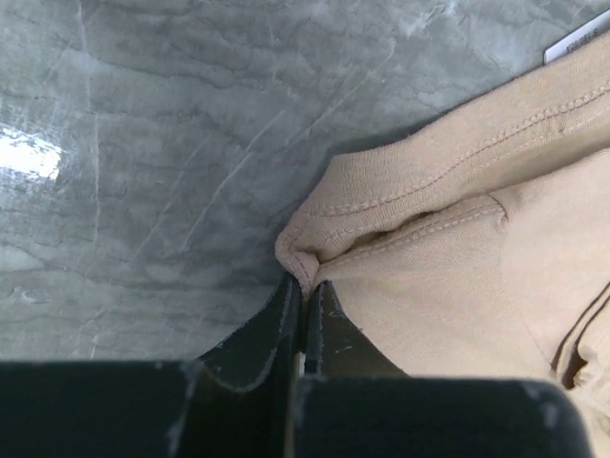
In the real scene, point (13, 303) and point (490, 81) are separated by 15.3 cm, point to point.
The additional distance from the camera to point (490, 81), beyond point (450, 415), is 10.9 cm.
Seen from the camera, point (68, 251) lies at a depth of 12.7 cm.
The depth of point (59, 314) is 13.5 cm.
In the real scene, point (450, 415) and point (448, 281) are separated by 14.2 cm, point to point.
